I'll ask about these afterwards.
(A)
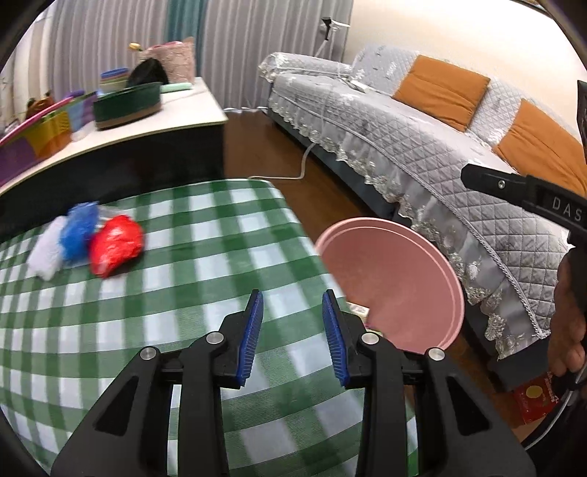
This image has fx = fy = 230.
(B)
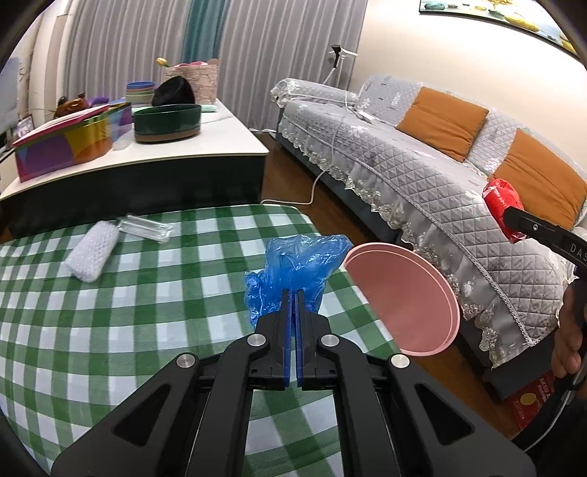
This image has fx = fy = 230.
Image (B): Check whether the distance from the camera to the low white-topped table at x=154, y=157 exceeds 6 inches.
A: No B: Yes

B: Yes

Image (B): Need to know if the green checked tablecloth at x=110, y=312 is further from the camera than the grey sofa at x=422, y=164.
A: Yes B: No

B: No

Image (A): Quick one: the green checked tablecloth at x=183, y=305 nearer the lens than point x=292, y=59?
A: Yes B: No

A: Yes

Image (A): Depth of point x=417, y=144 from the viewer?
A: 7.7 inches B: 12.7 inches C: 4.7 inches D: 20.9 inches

D: 20.9 inches

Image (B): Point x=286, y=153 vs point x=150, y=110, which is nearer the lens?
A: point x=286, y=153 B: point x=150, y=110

B: point x=150, y=110

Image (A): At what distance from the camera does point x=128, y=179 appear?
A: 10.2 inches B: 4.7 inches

A: 10.2 inches

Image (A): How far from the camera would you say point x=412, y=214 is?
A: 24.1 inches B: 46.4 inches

A: 24.1 inches

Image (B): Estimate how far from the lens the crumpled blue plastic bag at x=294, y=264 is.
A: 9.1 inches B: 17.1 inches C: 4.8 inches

C: 4.8 inches

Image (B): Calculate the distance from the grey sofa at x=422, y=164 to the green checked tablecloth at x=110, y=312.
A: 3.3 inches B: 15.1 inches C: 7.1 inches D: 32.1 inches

D: 32.1 inches

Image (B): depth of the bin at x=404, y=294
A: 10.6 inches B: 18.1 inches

B: 18.1 inches

